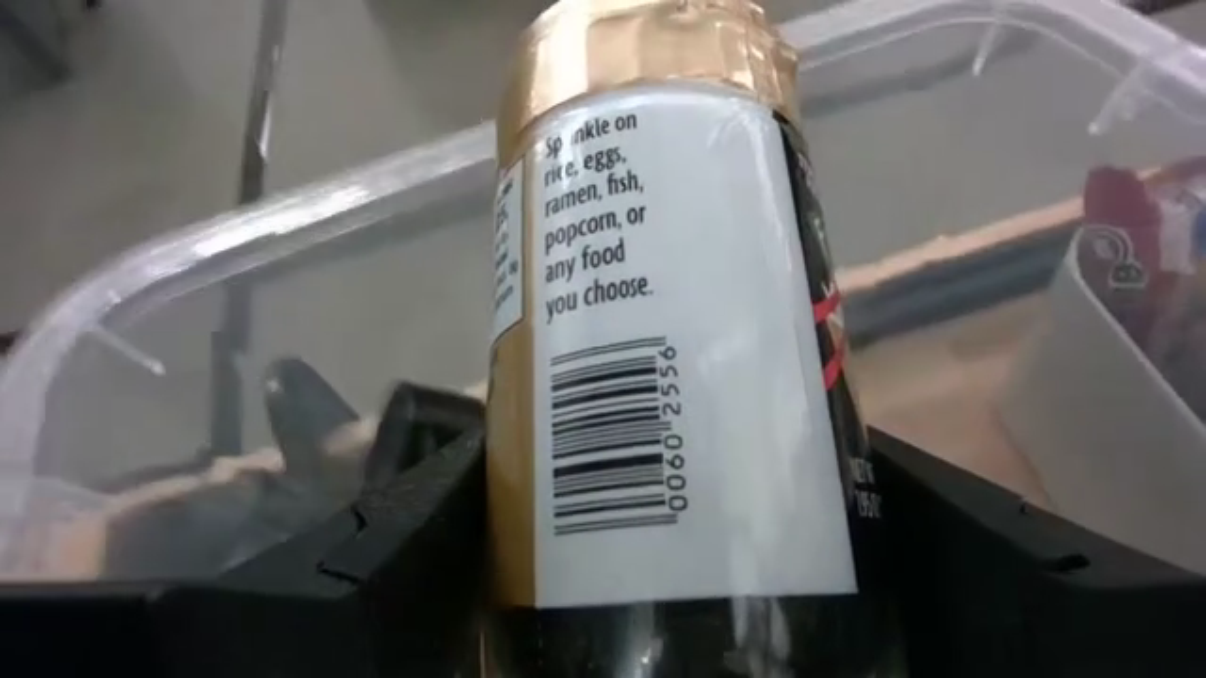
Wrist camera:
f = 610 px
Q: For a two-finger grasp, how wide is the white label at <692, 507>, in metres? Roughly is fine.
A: 0.04 metres
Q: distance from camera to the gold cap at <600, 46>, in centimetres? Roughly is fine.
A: 10 centimetres
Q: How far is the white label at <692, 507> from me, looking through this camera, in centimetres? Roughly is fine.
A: 7 centimetres
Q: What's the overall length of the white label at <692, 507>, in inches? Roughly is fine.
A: 3 inches
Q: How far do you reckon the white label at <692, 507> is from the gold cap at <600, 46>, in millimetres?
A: 71 millimetres
